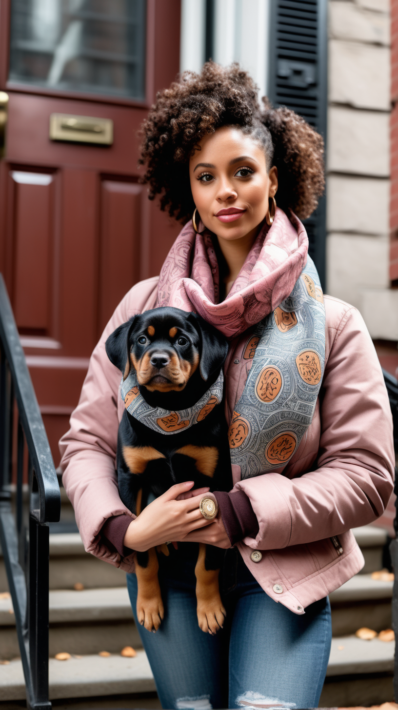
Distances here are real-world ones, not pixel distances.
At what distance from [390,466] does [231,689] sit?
59 cm

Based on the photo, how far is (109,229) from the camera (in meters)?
3.14

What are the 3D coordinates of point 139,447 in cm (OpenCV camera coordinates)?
(-13, 20, 132)

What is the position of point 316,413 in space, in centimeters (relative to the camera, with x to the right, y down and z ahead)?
(26, 13, 137)

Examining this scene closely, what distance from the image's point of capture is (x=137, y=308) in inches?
61.5

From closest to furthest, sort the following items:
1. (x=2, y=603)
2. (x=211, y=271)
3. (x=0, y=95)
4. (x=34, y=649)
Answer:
(x=211, y=271) < (x=34, y=649) < (x=2, y=603) < (x=0, y=95)

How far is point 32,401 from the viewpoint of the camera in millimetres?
2084

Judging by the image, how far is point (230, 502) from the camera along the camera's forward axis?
49.6 inches

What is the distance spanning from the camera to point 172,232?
10.7 ft

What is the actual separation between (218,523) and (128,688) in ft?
4.05

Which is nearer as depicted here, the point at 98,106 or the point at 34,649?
the point at 34,649

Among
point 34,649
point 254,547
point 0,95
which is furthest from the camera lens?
point 0,95

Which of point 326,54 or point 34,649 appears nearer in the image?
point 34,649

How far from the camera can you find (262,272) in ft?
4.29

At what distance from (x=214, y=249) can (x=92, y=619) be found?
155 cm

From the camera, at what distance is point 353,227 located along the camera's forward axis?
3211 millimetres

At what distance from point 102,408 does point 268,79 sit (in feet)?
7.16

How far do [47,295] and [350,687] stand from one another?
85.2 inches

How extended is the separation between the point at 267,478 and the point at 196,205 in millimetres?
655

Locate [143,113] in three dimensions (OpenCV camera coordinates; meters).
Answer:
(-0.29, -1.26, 3.23)

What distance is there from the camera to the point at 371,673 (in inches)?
93.1

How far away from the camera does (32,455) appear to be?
1.87 meters

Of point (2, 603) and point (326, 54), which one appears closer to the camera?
point (2, 603)
